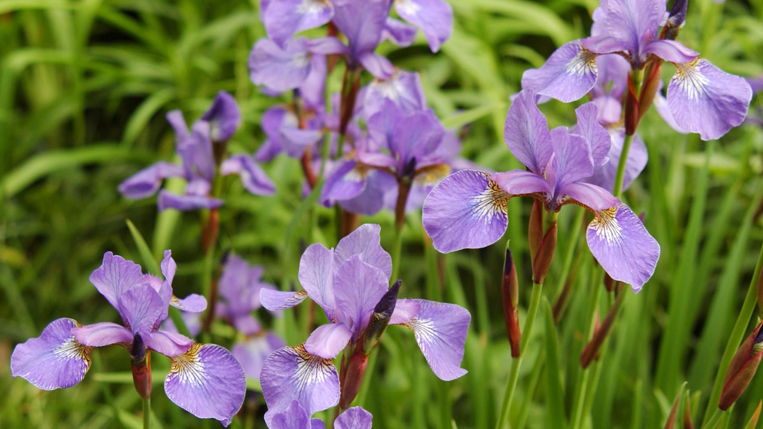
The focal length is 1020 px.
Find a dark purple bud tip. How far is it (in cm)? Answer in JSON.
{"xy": [381, 317], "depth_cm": 35.9}
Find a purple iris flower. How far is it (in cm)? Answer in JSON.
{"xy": [546, 183], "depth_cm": 37.2}
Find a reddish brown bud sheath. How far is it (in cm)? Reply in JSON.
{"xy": [511, 304], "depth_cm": 38.5}
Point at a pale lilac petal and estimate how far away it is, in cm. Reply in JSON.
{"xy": [465, 211], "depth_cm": 37.2}
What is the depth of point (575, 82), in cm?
39.8
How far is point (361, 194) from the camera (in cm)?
49.8
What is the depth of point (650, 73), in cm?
40.0
